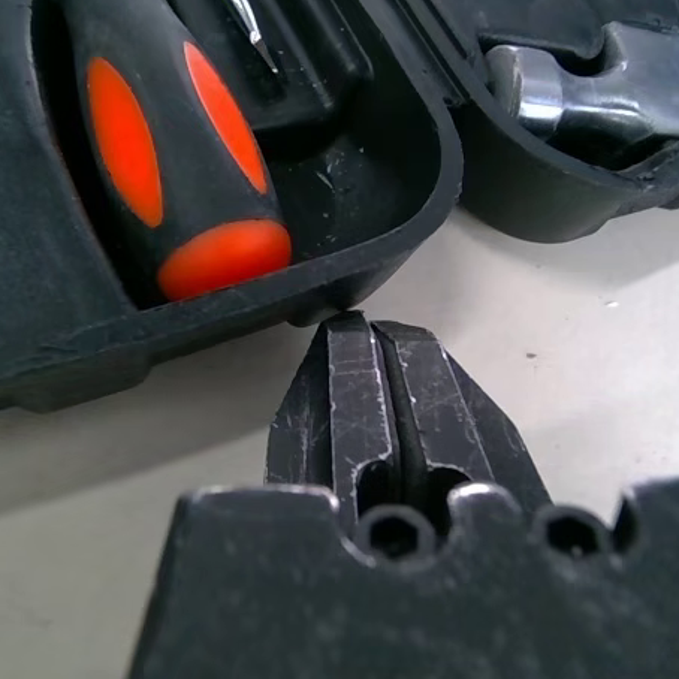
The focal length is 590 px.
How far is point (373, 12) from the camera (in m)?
0.12
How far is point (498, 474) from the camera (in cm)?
6.2
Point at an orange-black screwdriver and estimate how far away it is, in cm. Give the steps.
Pixel: (187, 178)
Edge pixels: (91, 137), (229, 93)
Size in pixels = sqrt((229 - 91)**2 + (137 - 93)**2) = 145 px
Real size ~ 2.4 cm
Depth = focal length * real size / size in pixels = 590 * 2.4 / 145 = 9.8 cm
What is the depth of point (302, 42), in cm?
12.6
